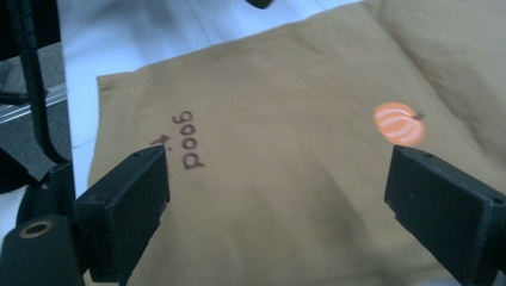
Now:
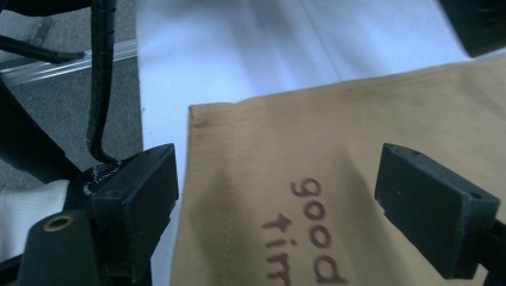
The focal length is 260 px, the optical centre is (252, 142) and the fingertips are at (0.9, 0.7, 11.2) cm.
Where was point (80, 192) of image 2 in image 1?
[39, 190]
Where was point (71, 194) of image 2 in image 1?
[30, 192]
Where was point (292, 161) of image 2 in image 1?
[173, 102]
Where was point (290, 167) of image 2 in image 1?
[171, 106]
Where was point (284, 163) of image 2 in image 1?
[167, 105]
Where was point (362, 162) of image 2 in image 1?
[221, 96]
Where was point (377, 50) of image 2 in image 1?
[236, 23]
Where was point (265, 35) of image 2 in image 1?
[154, 24]
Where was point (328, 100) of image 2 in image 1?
[198, 60]
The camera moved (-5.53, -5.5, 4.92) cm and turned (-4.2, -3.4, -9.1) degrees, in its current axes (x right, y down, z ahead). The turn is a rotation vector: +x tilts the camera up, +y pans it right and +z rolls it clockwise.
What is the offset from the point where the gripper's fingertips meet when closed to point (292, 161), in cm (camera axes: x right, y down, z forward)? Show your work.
Match in image 1: (173, 102)
Lens distortion: small
Corrected for the turn = (173, 102) rotated by (4.2, 3.4, 9.1) degrees = (197, 72)
Disparity in x = 197 - 292 = -95 px
Pixels from centre = 197 - 252 = -55 px
Depth = (focal length * move right - pixels from centre * move ahead) / disparity = (260 * (-5.53) - (-55) * 4.92) / (-95) = (-1437.8 - (-270.6)) / (-95) = -1167.2 / (-95) = 12.3 cm
Right of the camera = (x - centre x) * depth / focal length = (292 - 252) * 12.3 / 260 = 1.9 cm
Down from the camera = (y - centre y) * depth / focal length = (161 - 142) * 12.3 / 260 = 0.9 cm
From the fingertips = (right, down, depth) - fingertips = (1.9, 0.9, 12.3) - (0.9, 0.7, 11.2) = (1.0, 0.2, 1.1) cm
Between the fingers? maybe
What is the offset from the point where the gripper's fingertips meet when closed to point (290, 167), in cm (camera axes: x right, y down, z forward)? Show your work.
Match in image 1: (171, 106)
Lens distortion: small
Corrected for the turn = (171, 106) rotated by (4.2, 3.4, 9.1) degrees = (195, 76)
Disparity in x = 195 - 290 = -95 px
Pixels from centre = 195 - 252 = -57 px
Depth = (focal length * move right - pixels from centre * move ahead) / disparity = (260 * (-5.53) - (-57) * 4.92) / (-95) = (-1437.8 - (-280.44)) / (-95) = -1157.36 / (-95) = 12.2 cm
Right of the camera = (x - centre x) * depth / focal length = (290 - 252) * 12.2 / 260 = 1.8 cm
Down from the camera = (y - centre y) * depth / focal length = (167 - 142) * 12.2 / 260 = 1.2 cm
From the fingertips = (right, down, depth) - fingertips = (1.8, 1.2, 12.2) - (0.9, 0.7, 11.2) = (0.9, 0.5, 1.0) cm
Between the fingers? maybe
